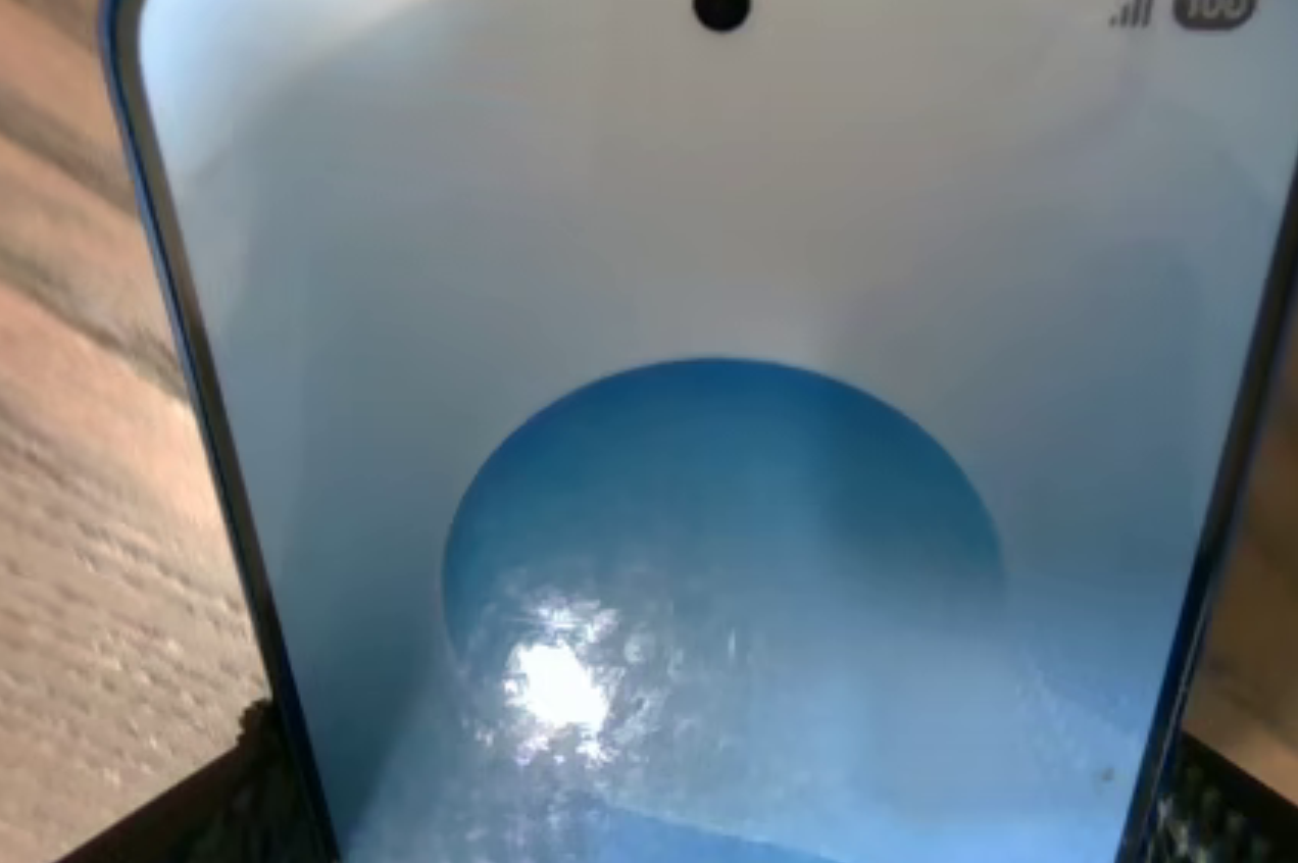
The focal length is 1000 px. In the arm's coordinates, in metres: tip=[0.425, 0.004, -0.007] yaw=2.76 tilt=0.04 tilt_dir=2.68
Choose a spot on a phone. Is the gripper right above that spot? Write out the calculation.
Phone: pixel (727, 224)
Where the gripper would land: (719, 790)
Offset right in the image ≈ 0.000 m
Offset up in the image ≈ 0.056 m
Image right, in the arm's axes = (cos(yaw), sin(yaw)) = (cos(2.76), sin(2.76)) = (-0.928, 0.372)
Image up, in the arm's axes = (-sin(yaw), cos(yaw)) = (-0.372, -0.928)
Move = offset right · image right + offset up · image up = 0.000 · (-0.928, 0.372) + 0.056 · (-0.372, -0.928) = (-0.021, -0.052) m
Goal = tip + move = (0.425, 0.004) + (-0.021, -0.052) = (0.404, -0.048) m
Length of the move = √((-0.021)² + (-0.052)²) = 0.056 m
Lined up (within 0.02 m)? 0.056 ≥ 0.02, so no
